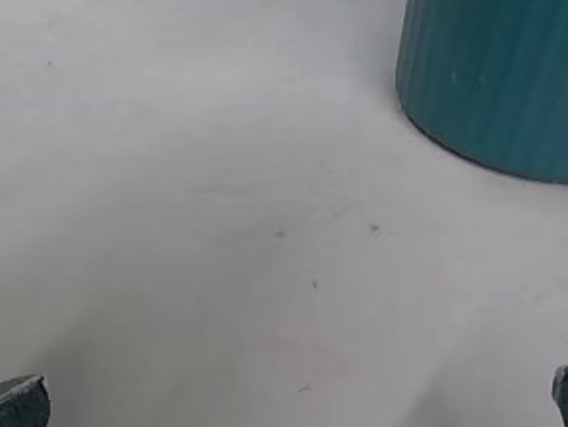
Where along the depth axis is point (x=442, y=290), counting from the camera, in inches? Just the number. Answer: 6.1
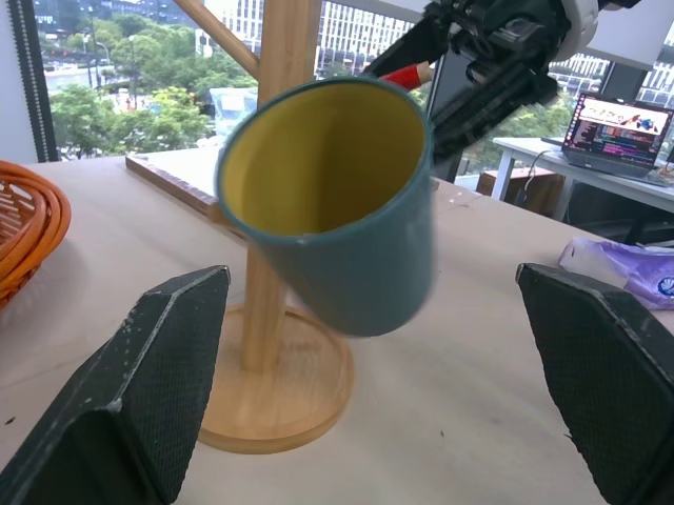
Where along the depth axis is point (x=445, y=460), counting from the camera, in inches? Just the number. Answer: 8.9
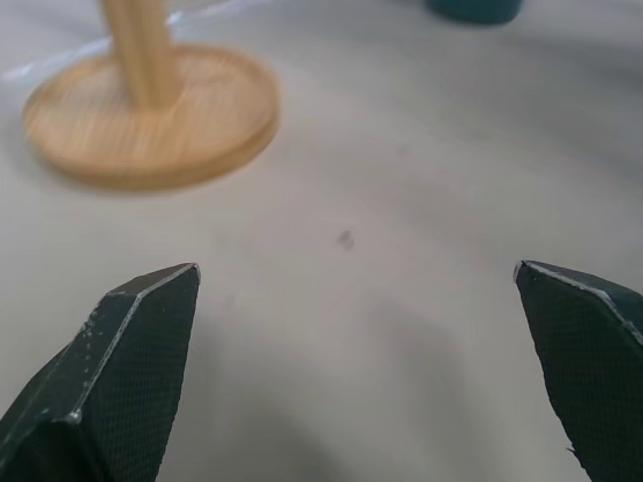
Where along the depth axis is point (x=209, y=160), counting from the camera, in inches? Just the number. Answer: 7.5
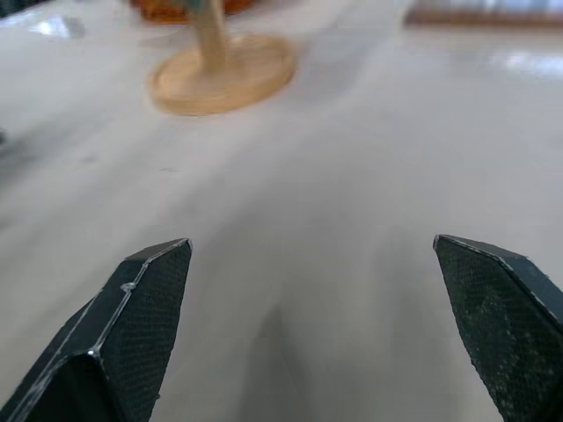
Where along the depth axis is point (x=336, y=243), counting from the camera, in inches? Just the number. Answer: 5.4
